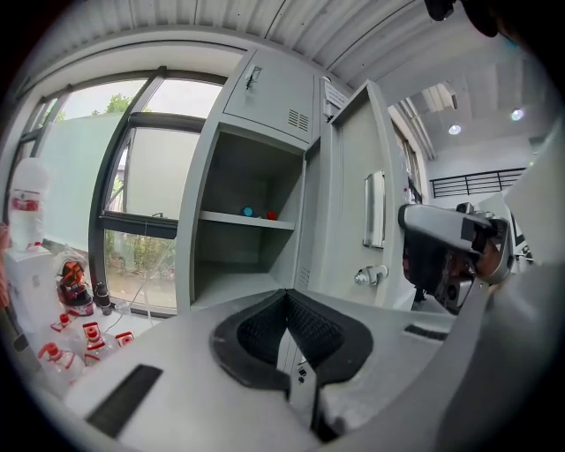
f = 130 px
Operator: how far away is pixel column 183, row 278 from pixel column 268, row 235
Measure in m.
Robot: Just about 0.393 m.
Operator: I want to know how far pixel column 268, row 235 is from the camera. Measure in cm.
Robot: 58.5 cm.
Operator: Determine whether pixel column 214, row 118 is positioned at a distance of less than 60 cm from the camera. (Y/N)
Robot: Y.
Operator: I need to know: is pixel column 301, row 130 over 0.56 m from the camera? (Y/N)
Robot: N.
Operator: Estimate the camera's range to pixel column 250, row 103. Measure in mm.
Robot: I'd estimate 281 mm.
